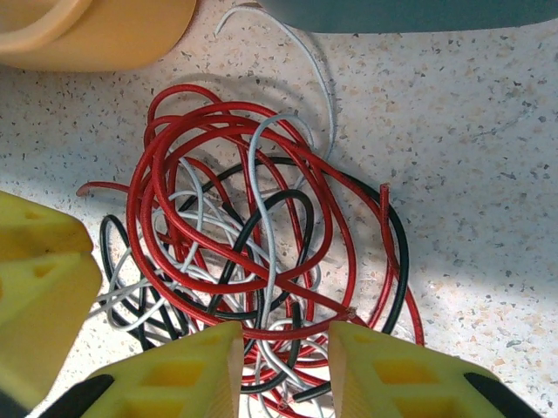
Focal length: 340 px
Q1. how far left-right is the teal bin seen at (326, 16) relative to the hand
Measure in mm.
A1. right: 14 millimetres

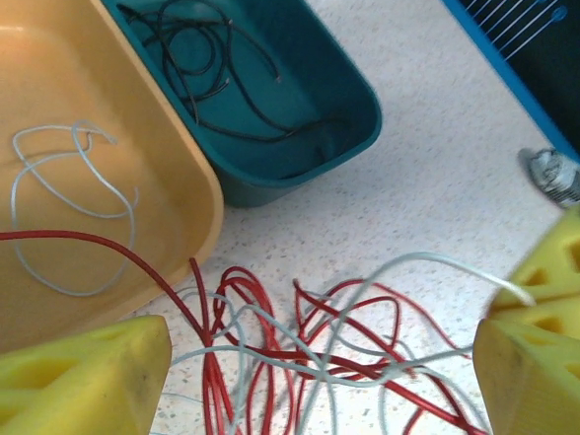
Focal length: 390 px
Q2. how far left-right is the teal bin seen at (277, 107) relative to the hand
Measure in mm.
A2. left: 42 millimetres

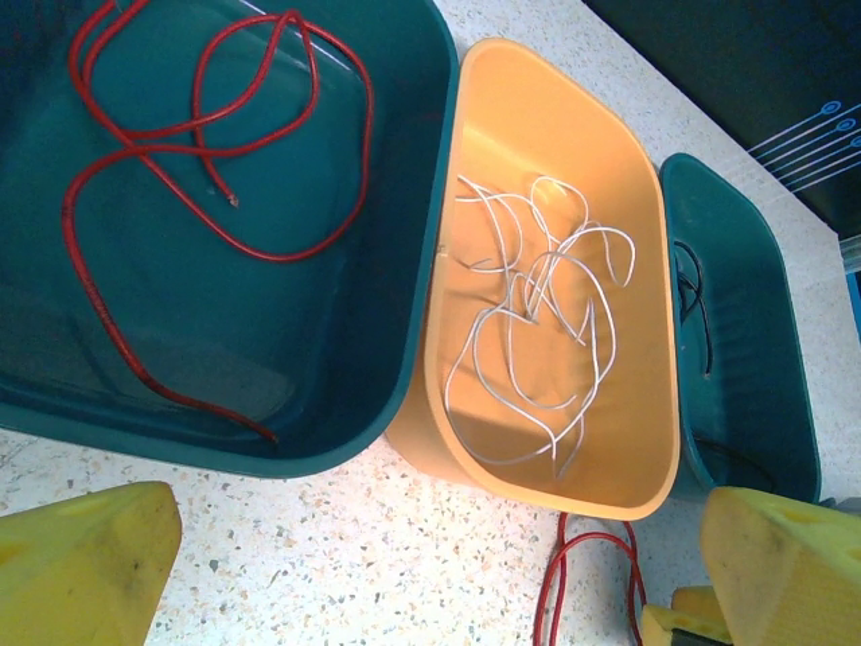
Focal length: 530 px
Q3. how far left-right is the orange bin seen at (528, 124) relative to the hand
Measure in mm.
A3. right: 56 millimetres

